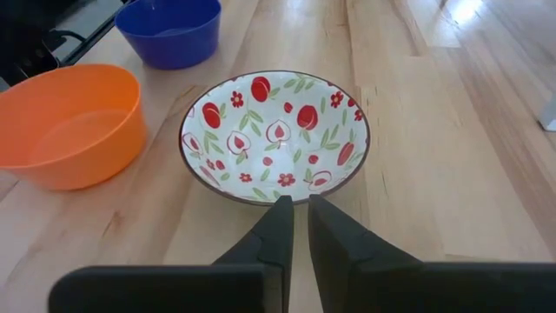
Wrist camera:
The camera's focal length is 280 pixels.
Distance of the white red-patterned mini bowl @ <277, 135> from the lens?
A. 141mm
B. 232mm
B.
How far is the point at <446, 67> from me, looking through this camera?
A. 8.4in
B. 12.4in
B.
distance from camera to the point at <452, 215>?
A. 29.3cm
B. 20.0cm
B.
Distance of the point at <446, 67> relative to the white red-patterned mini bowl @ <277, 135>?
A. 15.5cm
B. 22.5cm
B.
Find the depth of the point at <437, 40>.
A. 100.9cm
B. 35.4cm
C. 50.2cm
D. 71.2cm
B.
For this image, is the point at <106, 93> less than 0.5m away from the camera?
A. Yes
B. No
A.
